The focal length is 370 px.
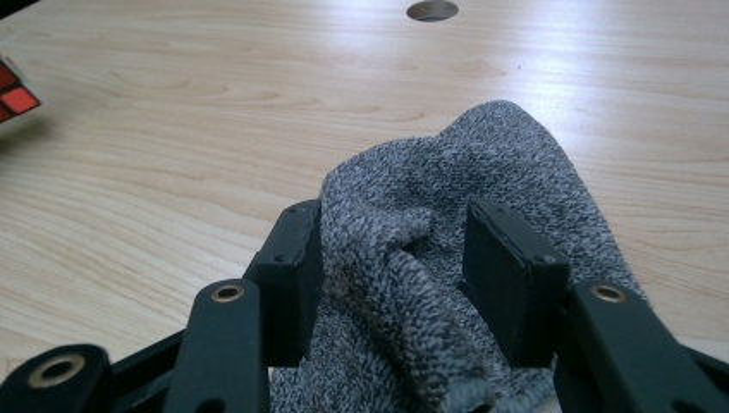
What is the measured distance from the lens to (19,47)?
0.419m

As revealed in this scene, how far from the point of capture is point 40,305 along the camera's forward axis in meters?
0.192

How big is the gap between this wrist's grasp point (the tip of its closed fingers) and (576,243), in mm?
92

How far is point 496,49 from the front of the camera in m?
0.300

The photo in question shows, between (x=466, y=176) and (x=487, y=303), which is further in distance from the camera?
(x=466, y=176)

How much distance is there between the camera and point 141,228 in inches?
8.63

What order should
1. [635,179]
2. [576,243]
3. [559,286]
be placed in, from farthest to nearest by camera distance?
[635,179] → [576,243] → [559,286]

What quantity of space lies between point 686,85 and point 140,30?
1.659 feet

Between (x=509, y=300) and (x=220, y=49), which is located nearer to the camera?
(x=509, y=300)

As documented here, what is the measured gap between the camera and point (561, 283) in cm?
7.1

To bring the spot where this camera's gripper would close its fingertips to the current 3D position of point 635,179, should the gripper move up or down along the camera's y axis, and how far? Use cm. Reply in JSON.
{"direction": "up", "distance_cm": 2.3}

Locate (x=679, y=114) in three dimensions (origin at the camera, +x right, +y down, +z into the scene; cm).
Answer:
(19.5, -5.7, 22.7)

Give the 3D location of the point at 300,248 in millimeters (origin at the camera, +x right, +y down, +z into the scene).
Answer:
(-13, 9, 78)

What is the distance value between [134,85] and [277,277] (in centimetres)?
34.2

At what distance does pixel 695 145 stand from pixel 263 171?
0.832ft

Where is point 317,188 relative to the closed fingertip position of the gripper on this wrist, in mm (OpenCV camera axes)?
(-36, -20, 111)

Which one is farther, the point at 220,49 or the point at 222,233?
the point at 220,49

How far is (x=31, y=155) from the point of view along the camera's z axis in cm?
28.0

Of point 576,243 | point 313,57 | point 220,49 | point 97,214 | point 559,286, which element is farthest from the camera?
point 220,49

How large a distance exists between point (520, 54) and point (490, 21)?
0.061 meters

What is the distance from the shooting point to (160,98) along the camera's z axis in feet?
1.022

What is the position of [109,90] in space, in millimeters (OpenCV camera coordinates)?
(-228, -105, 332)

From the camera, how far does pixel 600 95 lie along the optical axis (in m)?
0.248

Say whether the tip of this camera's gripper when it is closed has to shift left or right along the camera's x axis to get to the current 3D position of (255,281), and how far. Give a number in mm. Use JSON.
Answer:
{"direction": "left", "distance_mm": 30}

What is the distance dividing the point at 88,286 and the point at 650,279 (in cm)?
27.5

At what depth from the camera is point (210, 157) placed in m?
0.254

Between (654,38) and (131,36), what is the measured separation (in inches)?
19.43
